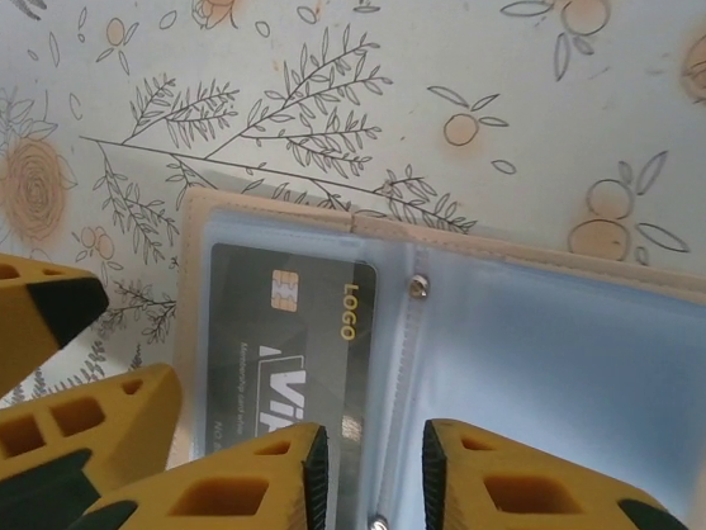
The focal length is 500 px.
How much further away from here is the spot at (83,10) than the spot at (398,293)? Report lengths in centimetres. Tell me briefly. Looks like 4.9 centimeters.
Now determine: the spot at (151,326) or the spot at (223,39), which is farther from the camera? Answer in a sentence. The spot at (151,326) is the farther one.
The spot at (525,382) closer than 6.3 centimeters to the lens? nope
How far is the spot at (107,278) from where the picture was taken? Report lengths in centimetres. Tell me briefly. About 19.5 centimeters from the camera.
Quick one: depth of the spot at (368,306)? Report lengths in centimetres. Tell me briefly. 13.2 centimeters.
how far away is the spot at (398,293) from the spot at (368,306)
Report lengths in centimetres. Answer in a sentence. That's roughly 1.0 centimeters.
